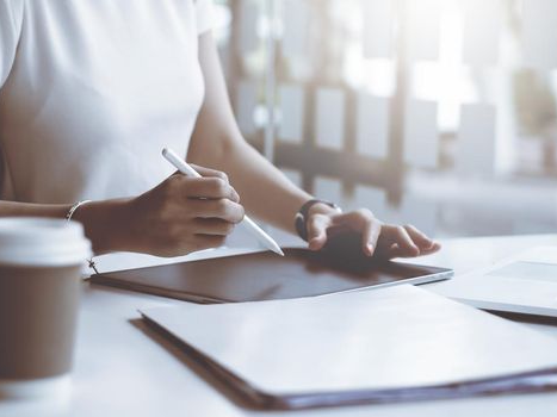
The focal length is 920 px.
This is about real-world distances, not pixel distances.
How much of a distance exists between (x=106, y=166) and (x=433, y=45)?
48.3 inches

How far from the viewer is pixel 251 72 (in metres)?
3.45

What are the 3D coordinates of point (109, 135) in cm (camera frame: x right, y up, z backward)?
(-27, 12, -147)

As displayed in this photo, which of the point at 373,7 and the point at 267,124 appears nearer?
the point at 373,7

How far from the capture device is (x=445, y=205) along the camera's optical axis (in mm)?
2759

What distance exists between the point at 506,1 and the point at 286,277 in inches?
52.3

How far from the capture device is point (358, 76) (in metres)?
2.87

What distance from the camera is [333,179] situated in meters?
3.04

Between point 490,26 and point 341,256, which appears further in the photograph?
point 490,26

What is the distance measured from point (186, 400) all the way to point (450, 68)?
188 centimetres

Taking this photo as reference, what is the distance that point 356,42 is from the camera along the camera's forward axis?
2909 millimetres

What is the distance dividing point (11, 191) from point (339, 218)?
539mm

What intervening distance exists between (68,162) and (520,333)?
2.88ft

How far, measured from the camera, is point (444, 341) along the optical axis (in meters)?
0.75

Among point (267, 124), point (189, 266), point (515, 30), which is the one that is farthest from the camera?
point (267, 124)

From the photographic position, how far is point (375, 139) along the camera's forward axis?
8.98ft

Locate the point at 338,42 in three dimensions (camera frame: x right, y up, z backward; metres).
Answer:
(0.19, 0.54, -2.98)

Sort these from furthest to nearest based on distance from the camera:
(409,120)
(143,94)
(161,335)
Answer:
1. (409,120)
2. (143,94)
3. (161,335)

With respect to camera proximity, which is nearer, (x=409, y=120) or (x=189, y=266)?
(x=189, y=266)

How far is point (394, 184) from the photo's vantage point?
8.94 ft

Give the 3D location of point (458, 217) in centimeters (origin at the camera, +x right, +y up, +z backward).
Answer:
(64, -3, -325)

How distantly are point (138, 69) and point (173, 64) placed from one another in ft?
0.24

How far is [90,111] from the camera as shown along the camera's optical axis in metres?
1.43
